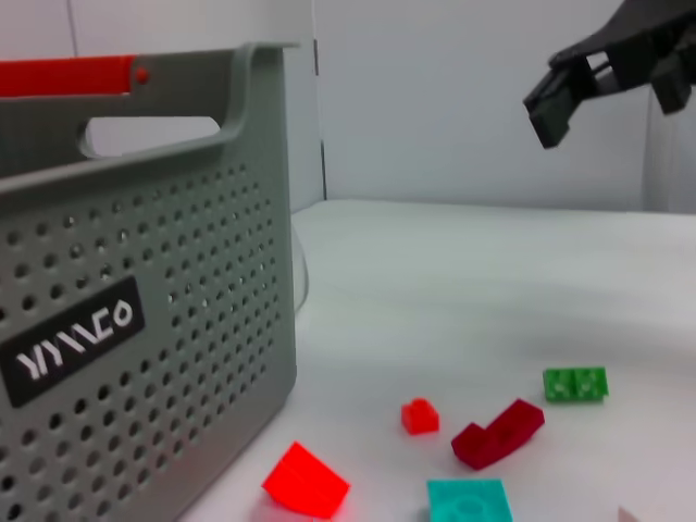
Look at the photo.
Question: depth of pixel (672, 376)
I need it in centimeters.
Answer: about 38.4 centimeters

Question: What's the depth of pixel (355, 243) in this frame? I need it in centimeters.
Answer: about 69.3 centimeters

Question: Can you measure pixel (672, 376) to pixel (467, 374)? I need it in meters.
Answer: about 0.115 meters

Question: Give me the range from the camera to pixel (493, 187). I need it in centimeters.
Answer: about 81.9 centimeters

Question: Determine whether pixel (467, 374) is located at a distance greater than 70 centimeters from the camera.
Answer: nope

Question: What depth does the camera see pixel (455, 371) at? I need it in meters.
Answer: about 0.406 meters

